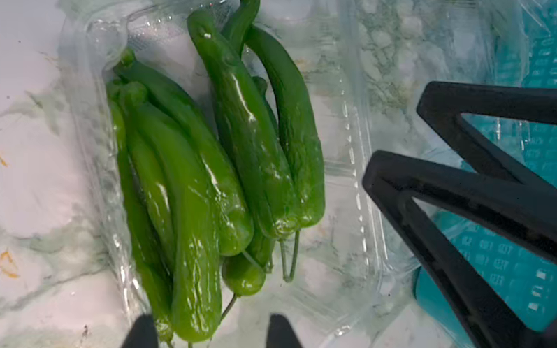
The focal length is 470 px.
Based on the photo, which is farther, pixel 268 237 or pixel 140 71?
pixel 268 237

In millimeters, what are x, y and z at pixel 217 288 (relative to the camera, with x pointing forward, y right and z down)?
(206, -27, 43)

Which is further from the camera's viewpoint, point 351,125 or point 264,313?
point 351,125

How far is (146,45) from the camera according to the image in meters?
0.203

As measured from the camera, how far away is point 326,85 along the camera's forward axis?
30.0 cm

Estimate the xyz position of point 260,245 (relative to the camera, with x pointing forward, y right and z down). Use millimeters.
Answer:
(236, -10, 30)

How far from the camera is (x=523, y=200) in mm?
136

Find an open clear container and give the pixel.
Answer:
(362, 147)

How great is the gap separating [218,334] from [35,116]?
14.9 cm

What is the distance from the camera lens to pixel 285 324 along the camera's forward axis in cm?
10.0

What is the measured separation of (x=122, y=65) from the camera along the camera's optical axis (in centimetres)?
19.4

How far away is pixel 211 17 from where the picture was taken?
8.91 inches

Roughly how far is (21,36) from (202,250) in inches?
4.22

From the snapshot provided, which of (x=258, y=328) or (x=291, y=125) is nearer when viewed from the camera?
(x=291, y=125)

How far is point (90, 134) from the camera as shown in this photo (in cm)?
19.2

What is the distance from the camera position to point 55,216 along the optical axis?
0.617ft

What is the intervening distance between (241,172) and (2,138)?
0.104 metres

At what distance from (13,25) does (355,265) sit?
26.5 centimetres
